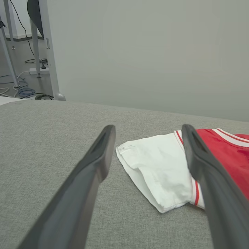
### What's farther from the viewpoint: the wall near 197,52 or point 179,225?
the wall near 197,52

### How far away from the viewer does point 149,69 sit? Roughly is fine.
around 60 centimetres

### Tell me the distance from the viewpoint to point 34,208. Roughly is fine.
around 21 centimetres

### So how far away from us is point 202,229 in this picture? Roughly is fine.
around 19 centimetres

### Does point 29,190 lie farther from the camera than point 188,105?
no

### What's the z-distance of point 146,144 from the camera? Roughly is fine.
around 29 centimetres

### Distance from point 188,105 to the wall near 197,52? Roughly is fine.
around 20 centimetres

